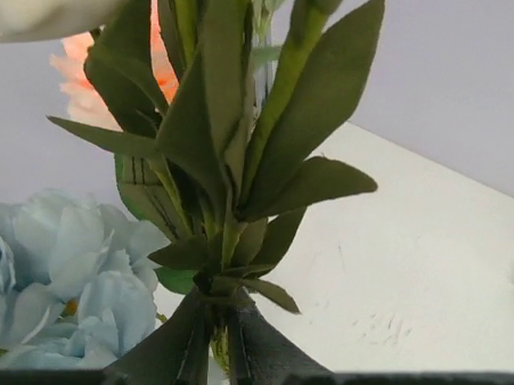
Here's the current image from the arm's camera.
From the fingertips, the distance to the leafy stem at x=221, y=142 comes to 6.6cm.
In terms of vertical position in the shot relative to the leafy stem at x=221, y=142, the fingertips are further down.
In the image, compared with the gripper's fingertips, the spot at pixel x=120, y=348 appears lower.
